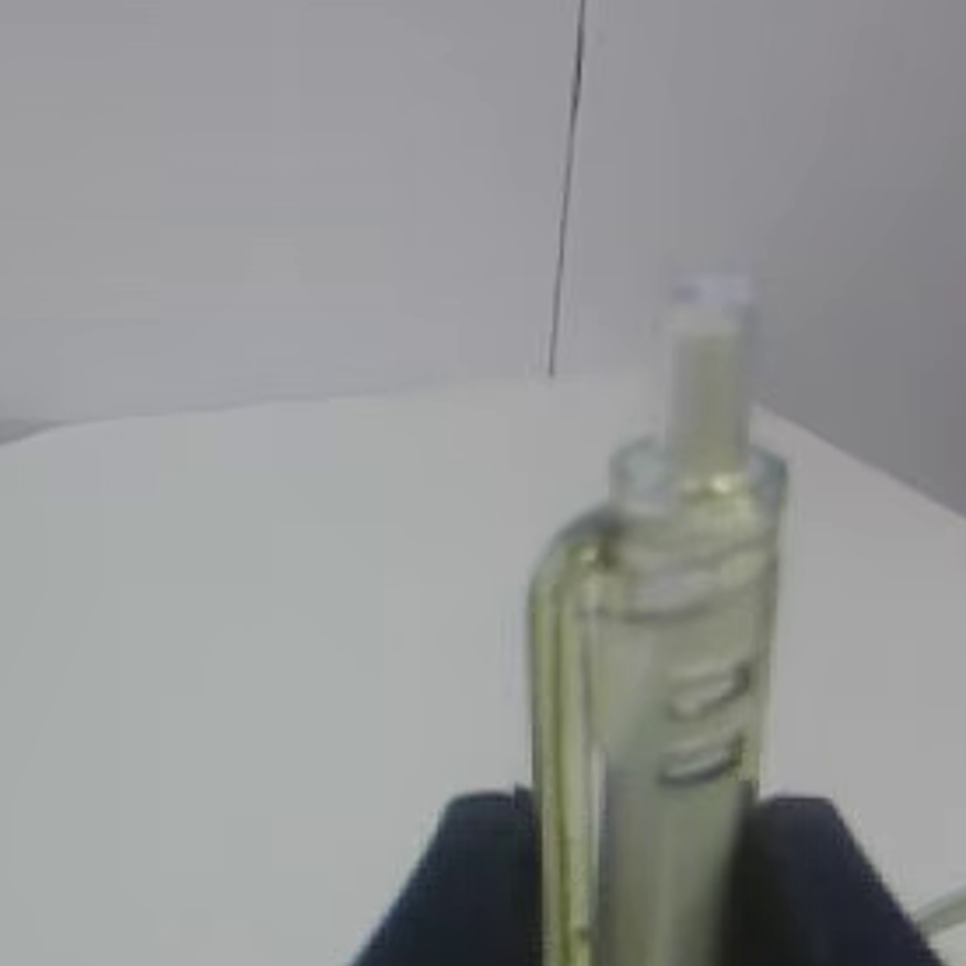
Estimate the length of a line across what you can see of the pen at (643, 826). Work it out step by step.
Real size ≈ 1.3 cm
Opposite edges: (539, 818), (738, 835)
Size in pixels = √((738 − 539)² + (835 − 818)²) = 200 px
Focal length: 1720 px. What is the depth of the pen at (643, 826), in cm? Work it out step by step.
Depth = focal length × real size ÷ size in pixels = 1720 × 1.3 ÷ 200 = 11.2 cm
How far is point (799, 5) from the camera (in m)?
1.027
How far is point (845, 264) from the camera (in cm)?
112.2
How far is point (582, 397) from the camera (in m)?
1.015
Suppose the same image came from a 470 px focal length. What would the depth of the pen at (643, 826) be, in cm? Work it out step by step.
Depth = focal length × real size ÷ size in pixels = 470 × 1.3 ÷ 200 = 3.1 cm
